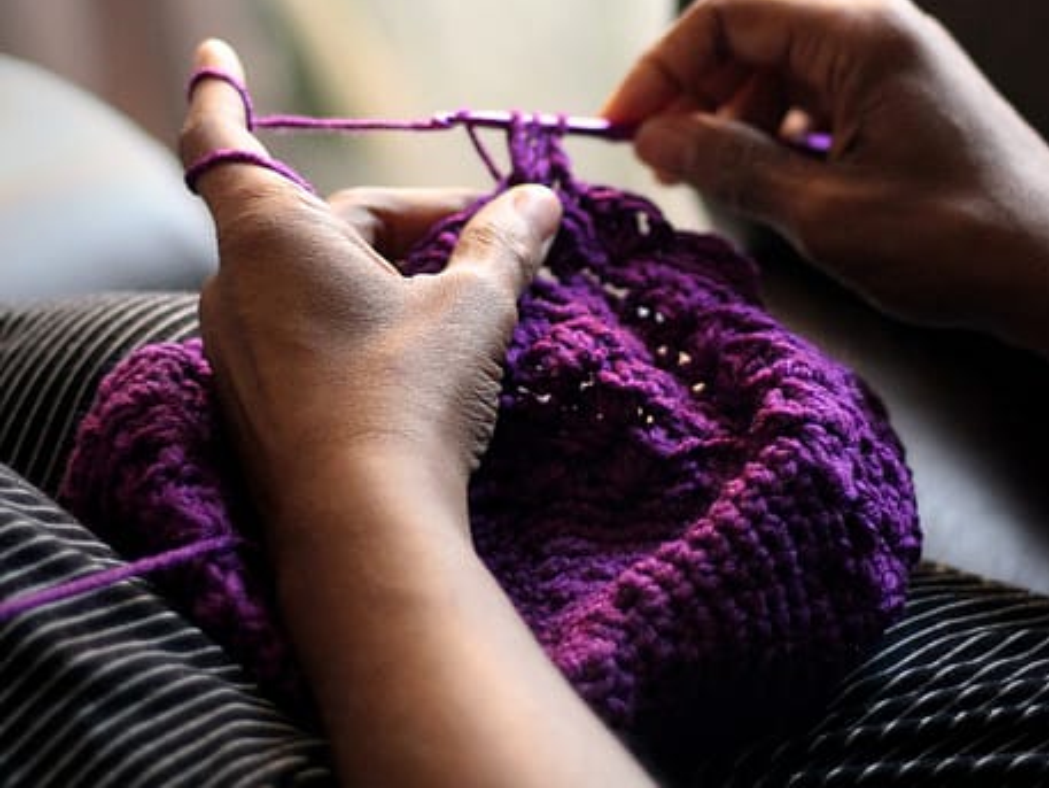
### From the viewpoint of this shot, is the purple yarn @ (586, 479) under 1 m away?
Yes

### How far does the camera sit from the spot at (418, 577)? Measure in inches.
26.8 in

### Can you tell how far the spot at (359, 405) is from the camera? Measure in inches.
28.3 in

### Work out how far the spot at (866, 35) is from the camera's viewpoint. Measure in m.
0.945 m

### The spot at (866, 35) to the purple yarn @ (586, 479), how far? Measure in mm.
262 mm

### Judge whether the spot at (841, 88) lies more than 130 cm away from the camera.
No

